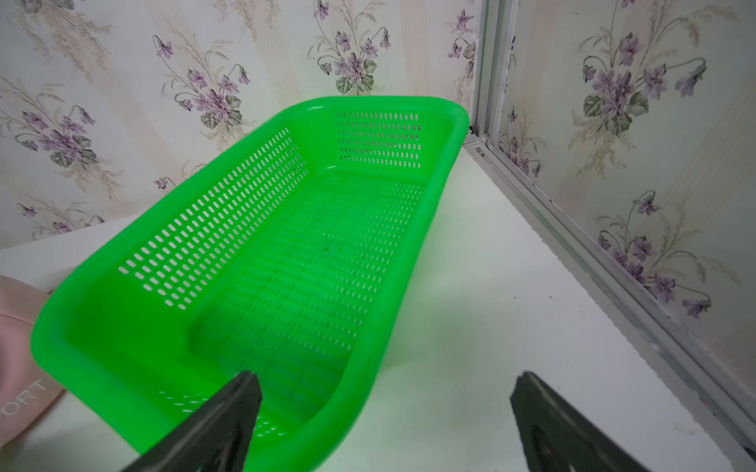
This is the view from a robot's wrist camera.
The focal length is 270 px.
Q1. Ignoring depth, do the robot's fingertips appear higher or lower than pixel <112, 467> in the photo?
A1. higher

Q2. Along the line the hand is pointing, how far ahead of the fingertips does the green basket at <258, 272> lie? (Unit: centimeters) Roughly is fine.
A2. 20cm

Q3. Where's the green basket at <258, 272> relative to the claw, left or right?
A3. left

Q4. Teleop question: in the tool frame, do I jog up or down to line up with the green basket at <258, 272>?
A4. down

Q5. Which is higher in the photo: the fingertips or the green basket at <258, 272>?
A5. the green basket at <258, 272>

